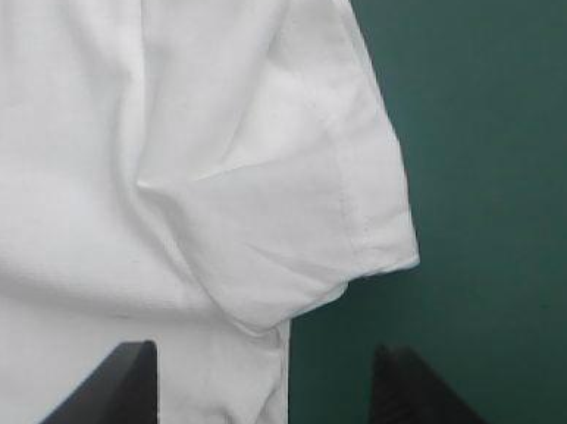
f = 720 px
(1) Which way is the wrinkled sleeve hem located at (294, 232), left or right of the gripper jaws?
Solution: right
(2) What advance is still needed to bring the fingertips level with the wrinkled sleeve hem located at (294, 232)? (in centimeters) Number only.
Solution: 12.4
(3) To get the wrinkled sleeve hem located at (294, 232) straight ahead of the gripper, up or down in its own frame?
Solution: down
